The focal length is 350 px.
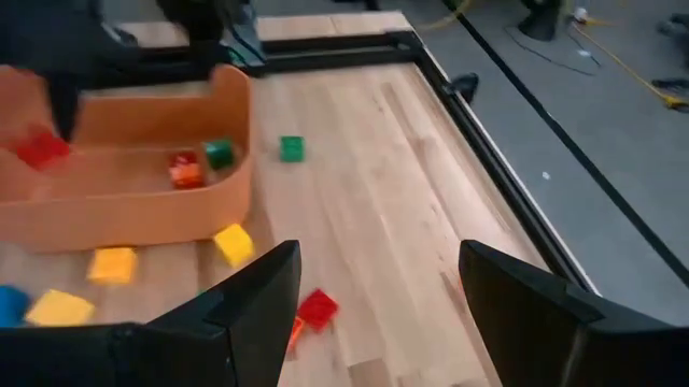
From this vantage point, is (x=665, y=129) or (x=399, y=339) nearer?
(x=399, y=339)

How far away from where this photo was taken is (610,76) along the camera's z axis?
2.359 metres

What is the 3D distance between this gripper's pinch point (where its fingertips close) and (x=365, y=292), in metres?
0.293

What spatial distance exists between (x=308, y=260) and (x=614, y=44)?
3253mm

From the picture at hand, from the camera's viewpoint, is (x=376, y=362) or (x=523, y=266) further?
(x=376, y=362)

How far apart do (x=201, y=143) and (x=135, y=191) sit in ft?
0.337

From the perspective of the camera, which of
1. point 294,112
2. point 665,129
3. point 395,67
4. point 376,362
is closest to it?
point 376,362

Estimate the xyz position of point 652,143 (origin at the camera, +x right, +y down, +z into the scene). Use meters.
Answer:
(1.742, -0.291, 1.996)

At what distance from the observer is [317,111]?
0.552 meters

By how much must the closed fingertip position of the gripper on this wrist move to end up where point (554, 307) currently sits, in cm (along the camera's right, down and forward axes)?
(2.7, 0.3, -4.5)

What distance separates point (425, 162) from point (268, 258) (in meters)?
0.446

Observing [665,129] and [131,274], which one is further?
[665,129]

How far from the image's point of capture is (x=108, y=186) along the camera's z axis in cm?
42.5

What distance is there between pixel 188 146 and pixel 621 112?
255.5cm

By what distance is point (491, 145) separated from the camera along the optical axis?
52.5 centimetres

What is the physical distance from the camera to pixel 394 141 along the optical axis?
0.532m

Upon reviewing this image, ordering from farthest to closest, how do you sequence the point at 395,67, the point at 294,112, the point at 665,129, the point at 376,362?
the point at 665,129, the point at 395,67, the point at 294,112, the point at 376,362

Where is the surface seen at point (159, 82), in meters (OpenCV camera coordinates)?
(-0.301, -0.176, 0.545)

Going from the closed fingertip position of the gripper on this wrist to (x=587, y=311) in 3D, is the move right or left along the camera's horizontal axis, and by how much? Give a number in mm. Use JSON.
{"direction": "right", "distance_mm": 32}

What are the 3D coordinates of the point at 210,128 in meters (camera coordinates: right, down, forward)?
(-0.186, -0.087, 0.461)

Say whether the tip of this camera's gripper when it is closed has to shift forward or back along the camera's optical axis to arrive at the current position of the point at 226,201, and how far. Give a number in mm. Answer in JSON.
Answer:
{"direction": "forward", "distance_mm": 223}

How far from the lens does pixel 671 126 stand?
210.7 centimetres

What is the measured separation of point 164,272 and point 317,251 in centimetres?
16.7

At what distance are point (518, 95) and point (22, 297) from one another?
7.632 ft

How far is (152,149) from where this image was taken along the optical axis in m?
0.464

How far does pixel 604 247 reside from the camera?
1.518 meters

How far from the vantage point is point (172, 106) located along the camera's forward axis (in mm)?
429
